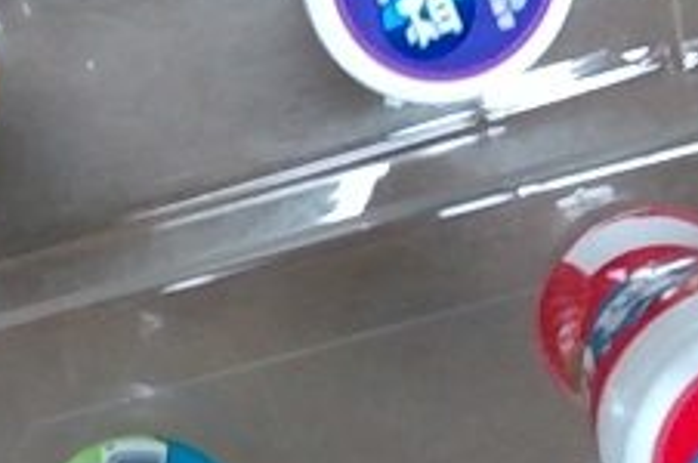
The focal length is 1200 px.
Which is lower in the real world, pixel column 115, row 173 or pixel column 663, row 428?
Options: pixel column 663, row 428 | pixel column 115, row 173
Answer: pixel column 115, row 173
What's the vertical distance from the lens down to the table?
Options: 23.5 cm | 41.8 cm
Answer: 41.8 cm
